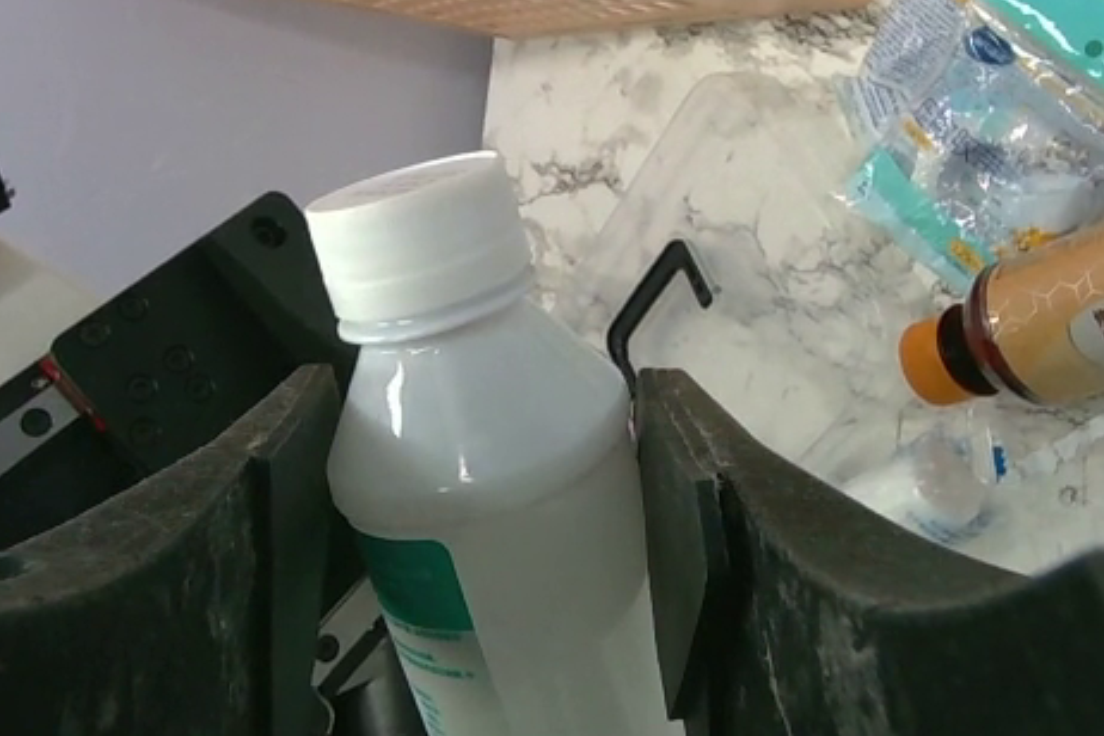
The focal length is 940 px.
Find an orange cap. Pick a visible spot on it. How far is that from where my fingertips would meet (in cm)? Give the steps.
Where the fingertips would meet: at (491, 385), depth ≈ 14.9 cm
Orange cap: at (925, 373), depth ≈ 29.1 cm
Ahead = object depth − fingertip depth = 29.1 − 14.9 = 14.2 cm
Right of the fingertips ≈ 12.8 cm
Down from the fingertips ≈ 1.4 cm
Total distance = √(ahead² + right² + down²) = √(14.2² + 12.8² + 1.4²) = 19.2 cm
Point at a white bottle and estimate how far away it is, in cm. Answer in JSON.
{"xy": [486, 486], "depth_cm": 12.3}
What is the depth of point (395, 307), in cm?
12.5
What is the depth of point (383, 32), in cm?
66.5
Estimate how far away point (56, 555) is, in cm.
7.7
